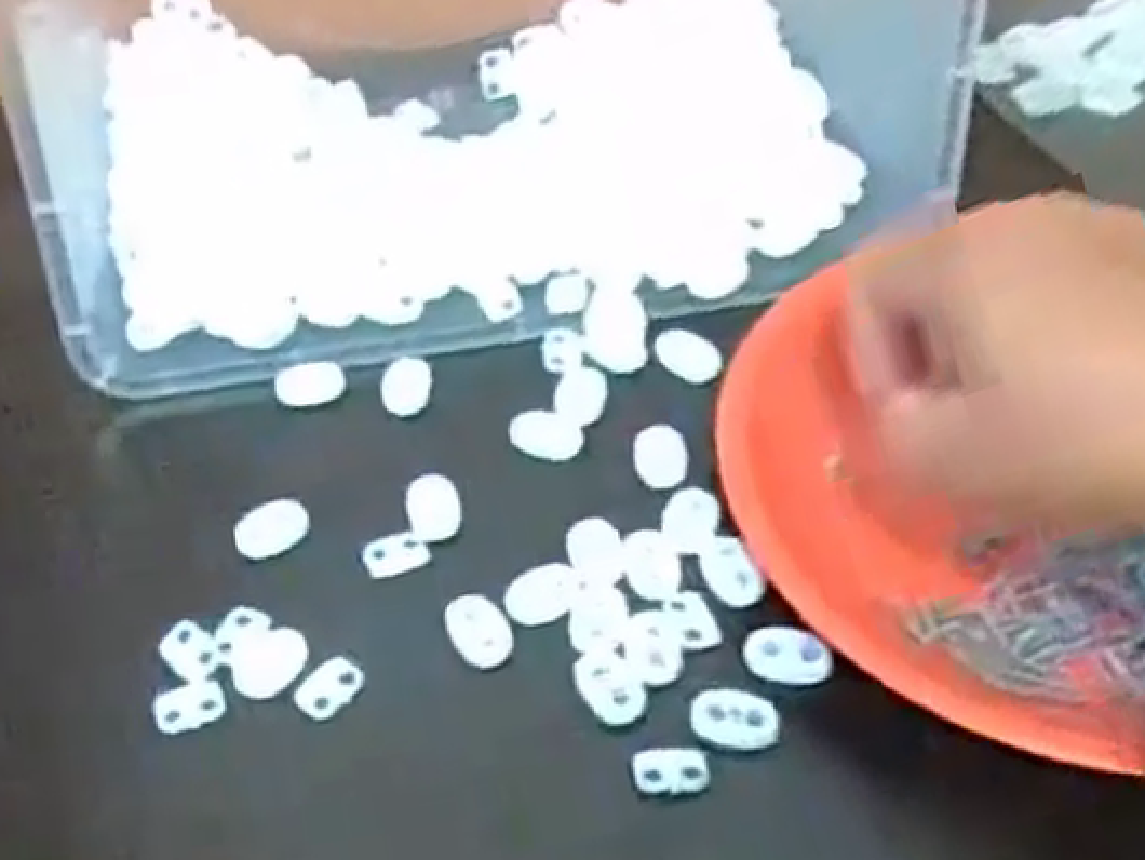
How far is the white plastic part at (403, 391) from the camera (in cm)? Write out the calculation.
Opposite edges: (406, 357), (406, 417)
Real size ≈ 2.0 cm
Apparent size = 417 − 357 = 60 px
Focal length ≈ 1460 px
Depth = focal length × real size / apparent size = 1460 × 2.0 / 60 = 48.7 cm
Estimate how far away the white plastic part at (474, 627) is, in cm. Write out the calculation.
Opposite edges: (480, 594), (480, 670)
Real size ≈ 2.1 cm
Apparent size = 670 − 594 = 76 px
Depth = focal length × real size / apparent size = 1460 × 2.1 / 76 = 40.3 cm
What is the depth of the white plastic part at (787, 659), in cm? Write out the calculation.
Opposite edges: (741, 648), (833, 663)
Real size ≈ 2.5 cm
Apparent size = √((833 − 741)² + (663 − 648)²) = 93 px
Depth = focal length × real size / apparent size = 1460 × 2.5 / 93 = 39.2 cm
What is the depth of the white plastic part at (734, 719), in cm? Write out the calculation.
Opposite edges: (689, 719), (780, 719)
Real size ≈ 2.4 cm
Apparent size = 780 − 689 = 91 px
Depth = focal length × real size / apparent size = 1460 × 2.4 / 91 = 38.5 cm
